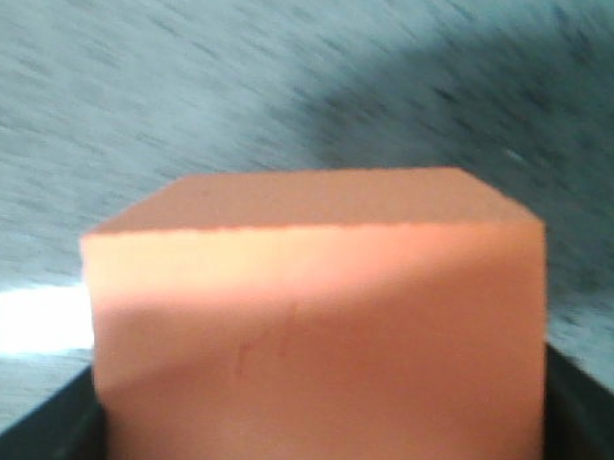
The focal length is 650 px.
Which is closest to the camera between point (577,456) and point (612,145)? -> point (577,456)
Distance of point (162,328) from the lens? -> 8.7 cm
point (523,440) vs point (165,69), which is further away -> point (165,69)
